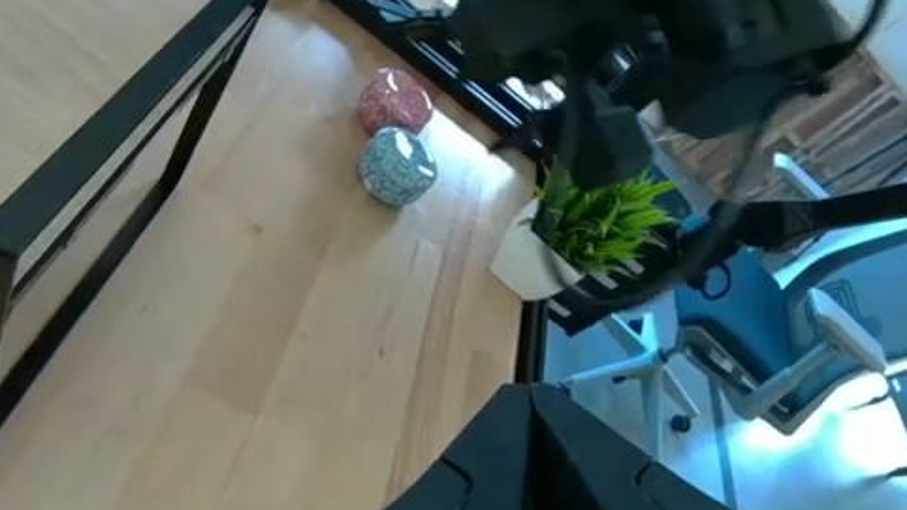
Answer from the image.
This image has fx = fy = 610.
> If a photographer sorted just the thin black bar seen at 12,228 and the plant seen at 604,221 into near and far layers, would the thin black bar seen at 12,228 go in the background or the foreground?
The foreground
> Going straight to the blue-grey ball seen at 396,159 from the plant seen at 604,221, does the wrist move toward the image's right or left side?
Left
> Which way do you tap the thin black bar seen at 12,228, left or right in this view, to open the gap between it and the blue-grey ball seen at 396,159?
Left
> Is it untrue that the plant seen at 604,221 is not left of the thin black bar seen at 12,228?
No
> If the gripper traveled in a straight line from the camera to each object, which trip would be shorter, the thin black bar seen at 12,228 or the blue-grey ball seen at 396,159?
The thin black bar
